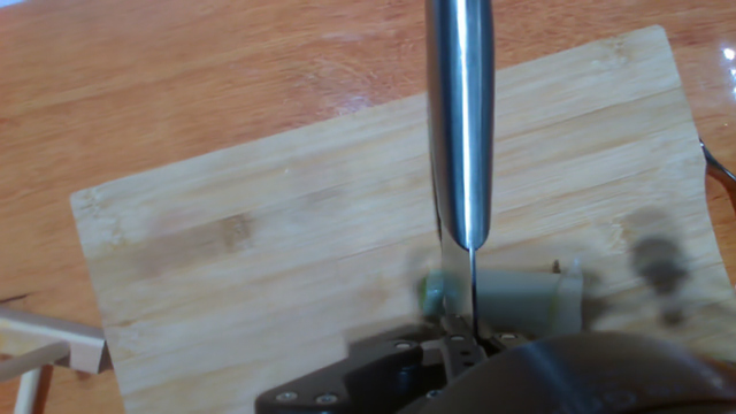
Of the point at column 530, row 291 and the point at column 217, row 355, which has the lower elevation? The point at column 217, row 355 is lower.
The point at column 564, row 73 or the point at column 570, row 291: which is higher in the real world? The point at column 570, row 291 is higher.
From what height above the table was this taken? It's 29.5 cm up.
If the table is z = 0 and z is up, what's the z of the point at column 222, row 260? Its height is 1.7 cm.
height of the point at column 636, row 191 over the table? It's 1.5 cm up.
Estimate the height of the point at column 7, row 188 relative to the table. It's 0.0 cm up.
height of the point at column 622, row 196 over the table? It's 1.5 cm up.
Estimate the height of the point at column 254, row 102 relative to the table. It's 0.0 cm up.
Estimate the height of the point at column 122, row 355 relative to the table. It's 1.7 cm up.
